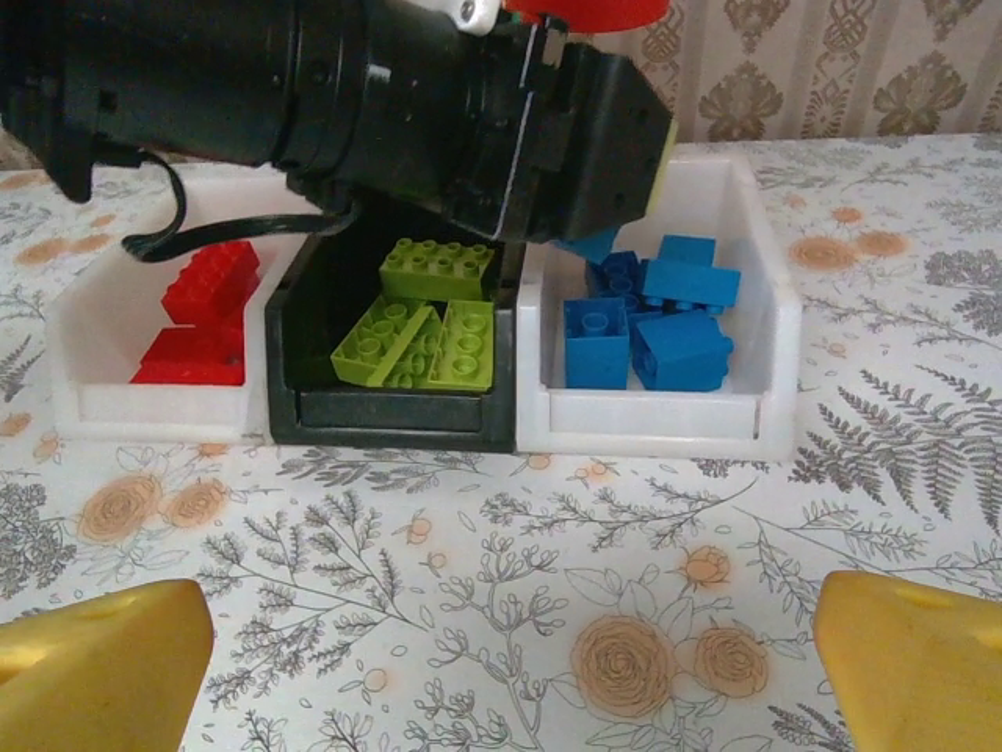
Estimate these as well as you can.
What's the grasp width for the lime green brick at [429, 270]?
around 0.034m
